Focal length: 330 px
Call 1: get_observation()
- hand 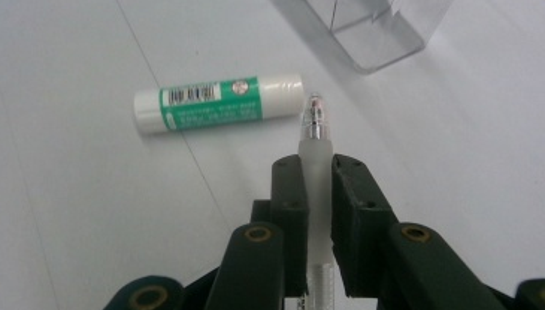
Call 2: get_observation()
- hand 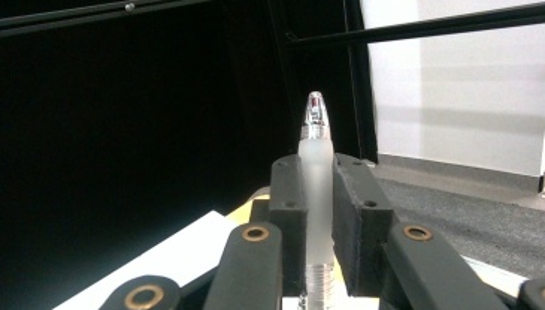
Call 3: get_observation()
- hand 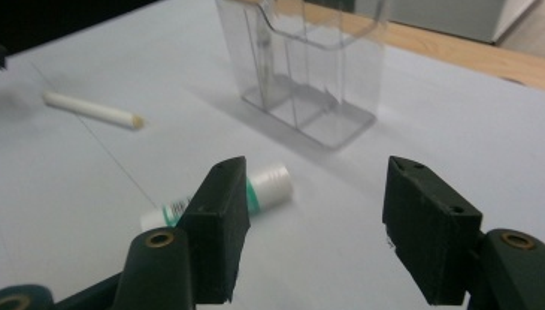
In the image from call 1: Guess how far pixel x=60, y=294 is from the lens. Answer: 16.9 cm.
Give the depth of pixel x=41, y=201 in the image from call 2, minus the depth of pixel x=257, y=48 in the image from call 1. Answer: 64.1 cm.
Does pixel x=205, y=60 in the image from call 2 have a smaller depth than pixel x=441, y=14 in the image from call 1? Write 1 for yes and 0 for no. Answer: 0
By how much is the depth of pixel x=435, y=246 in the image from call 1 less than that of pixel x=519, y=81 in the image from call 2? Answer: 113.7 cm.
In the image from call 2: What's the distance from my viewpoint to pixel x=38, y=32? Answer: 80.7 cm.
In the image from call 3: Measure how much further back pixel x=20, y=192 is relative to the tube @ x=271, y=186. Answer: 6.1 cm.
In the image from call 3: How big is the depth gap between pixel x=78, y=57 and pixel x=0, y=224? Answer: 20.7 cm.
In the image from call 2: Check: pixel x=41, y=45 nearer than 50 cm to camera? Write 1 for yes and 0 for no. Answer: 0
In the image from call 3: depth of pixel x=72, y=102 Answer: 35.0 cm.
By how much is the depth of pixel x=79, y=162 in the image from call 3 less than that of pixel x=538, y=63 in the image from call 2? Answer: 85.1 cm.
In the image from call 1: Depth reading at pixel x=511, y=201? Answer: 18.4 cm.
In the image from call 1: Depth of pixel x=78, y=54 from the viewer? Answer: 23.3 cm.
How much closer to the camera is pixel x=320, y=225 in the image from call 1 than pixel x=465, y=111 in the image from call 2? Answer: 128.7 cm.
